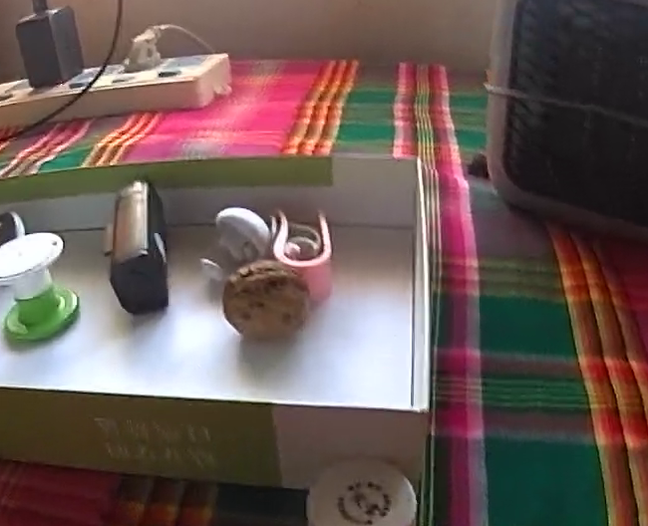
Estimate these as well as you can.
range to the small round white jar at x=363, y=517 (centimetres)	13.4
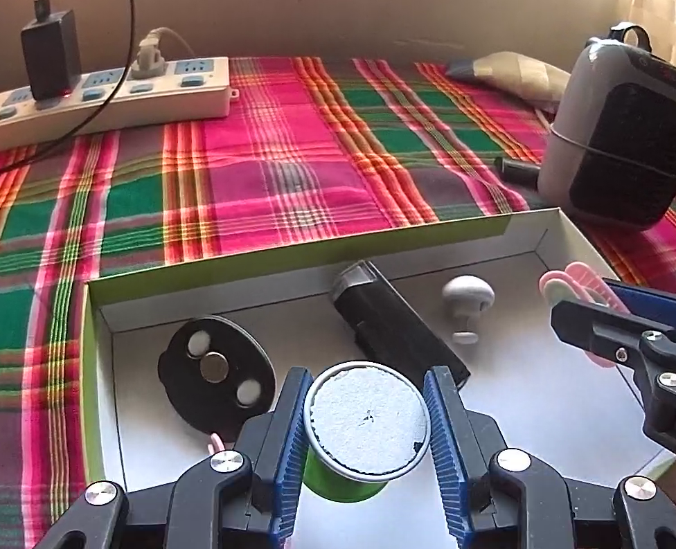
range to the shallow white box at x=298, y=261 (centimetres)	17.8
